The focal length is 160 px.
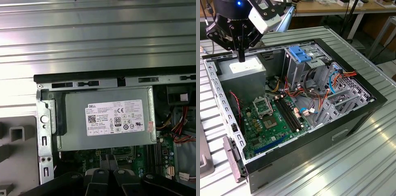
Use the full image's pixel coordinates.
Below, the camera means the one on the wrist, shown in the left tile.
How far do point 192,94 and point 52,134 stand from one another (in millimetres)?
265

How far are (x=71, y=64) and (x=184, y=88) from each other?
24.8 cm

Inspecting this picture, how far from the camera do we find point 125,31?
1.272ft

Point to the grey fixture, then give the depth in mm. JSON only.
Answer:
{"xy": [10, 156], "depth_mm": 355}

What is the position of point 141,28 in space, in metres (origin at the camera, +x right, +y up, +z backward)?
(0.105, 0.166, -0.390)

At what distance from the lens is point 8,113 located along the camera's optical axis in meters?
0.366

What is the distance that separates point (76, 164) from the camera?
34.8cm

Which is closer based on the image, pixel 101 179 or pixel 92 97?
pixel 101 179

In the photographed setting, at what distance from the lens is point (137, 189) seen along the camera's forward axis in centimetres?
8.3

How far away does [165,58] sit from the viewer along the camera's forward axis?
15.29 inches

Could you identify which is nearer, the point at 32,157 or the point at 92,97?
the point at 92,97

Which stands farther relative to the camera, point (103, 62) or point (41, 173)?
point (103, 62)

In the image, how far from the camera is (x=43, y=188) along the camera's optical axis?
0.280ft

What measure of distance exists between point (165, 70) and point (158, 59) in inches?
7.63

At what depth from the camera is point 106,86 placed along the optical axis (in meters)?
0.208

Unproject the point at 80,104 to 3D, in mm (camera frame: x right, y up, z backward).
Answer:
(-23, -8, -215)

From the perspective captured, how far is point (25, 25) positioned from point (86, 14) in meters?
0.147

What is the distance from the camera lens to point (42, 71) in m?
0.374
